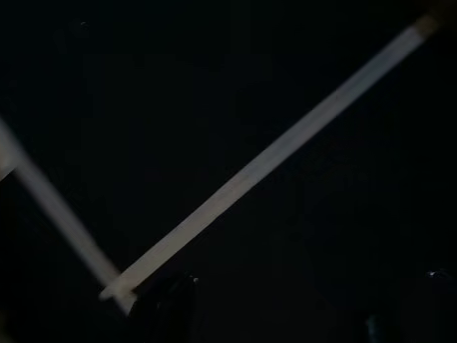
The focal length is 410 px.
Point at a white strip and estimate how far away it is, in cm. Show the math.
Location: (424, 27)
Edges: (107, 297), (433, 20)
Size in pixels = sqrt((433 - 107)**2 + (297 - 20)**2) = 428 px
Actual size ~ 78.1 cm
Depth = focal length * actual size / size in pixels = 410 * 78.1 / 428 = 74.8 cm
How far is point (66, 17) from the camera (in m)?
0.84
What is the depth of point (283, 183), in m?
0.71
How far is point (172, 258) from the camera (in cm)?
71.5
